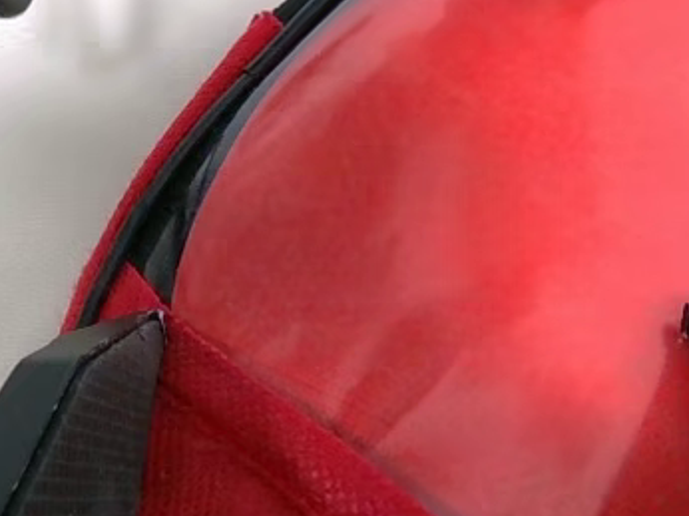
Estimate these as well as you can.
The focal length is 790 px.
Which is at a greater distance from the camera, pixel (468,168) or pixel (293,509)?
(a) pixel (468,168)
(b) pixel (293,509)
(a)
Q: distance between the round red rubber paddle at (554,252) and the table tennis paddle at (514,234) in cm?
0.6 centimeters
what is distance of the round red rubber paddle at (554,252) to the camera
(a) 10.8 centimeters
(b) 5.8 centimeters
(a)
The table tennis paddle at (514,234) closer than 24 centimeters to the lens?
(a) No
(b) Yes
(b)
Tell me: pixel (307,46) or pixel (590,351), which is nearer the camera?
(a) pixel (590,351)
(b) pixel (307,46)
(a)
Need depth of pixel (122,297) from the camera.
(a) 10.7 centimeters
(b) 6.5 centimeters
(a)
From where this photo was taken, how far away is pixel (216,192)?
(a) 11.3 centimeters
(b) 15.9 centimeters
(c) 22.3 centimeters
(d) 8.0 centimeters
(a)
